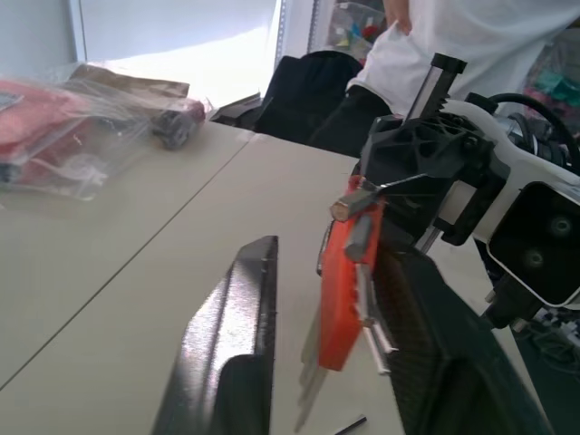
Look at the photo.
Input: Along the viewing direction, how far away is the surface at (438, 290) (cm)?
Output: 7.0 cm
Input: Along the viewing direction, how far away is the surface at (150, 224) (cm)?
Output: 40.1 cm
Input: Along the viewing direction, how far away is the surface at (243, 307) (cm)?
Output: 6.8 cm
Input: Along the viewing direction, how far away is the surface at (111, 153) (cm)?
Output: 47.9 cm
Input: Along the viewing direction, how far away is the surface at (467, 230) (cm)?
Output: 16.0 cm
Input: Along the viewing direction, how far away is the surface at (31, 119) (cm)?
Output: 42.3 cm
